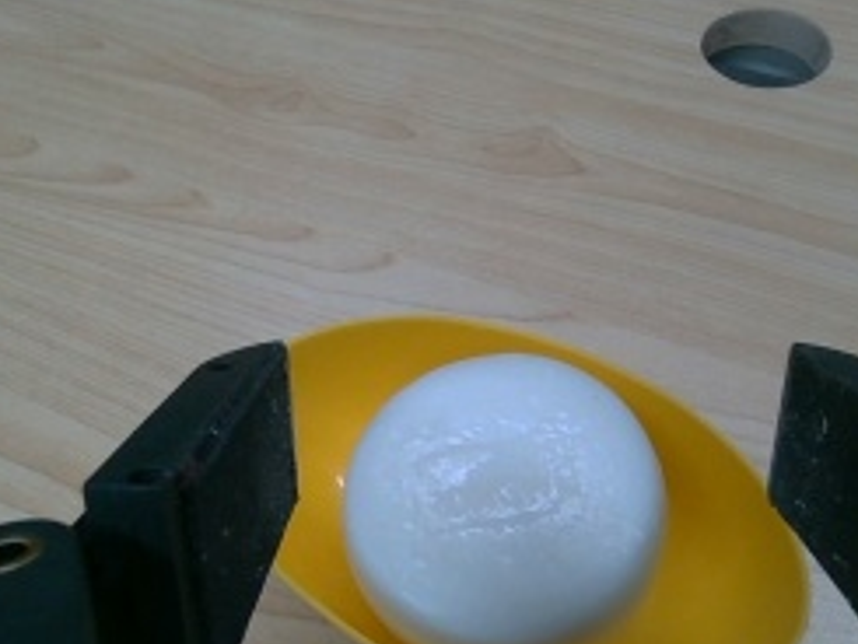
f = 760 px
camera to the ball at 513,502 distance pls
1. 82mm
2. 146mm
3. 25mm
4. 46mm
2
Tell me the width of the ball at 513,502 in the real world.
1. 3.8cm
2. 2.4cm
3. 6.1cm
3
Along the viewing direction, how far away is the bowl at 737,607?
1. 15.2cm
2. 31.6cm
1
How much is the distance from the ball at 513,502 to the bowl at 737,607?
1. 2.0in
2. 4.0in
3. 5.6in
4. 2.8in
1
